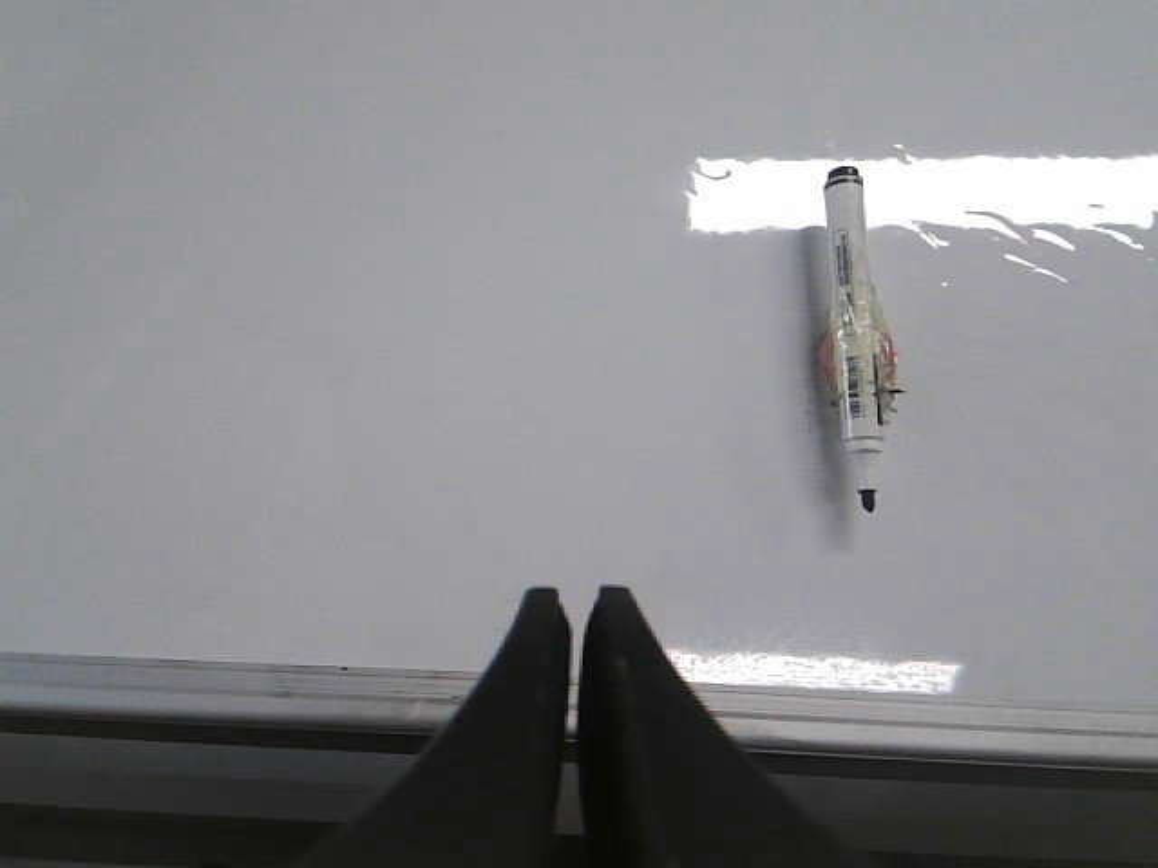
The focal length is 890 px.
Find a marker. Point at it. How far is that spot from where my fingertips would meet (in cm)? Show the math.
Where the fingertips would meet: pixel (577, 651), depth: about 11.6 cm
Marker: pixel (858, 357), depth: about 33.3 cm
Forward = object depth - fingertip depth = 33.3 - 11.6 = 21.7 cm
Right of the fingertips: about 10.4 cm
Down from the fingertips: about -4.8 cm
Straight-line distance = sqrt(forward^2 + right^2 + down^2) = sqrt(21.7^2 + 10.4^2 + (-4.8)^2) = 24.5 cm
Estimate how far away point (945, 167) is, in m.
0.390
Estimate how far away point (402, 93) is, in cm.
39.7
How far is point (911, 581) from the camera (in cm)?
32.9
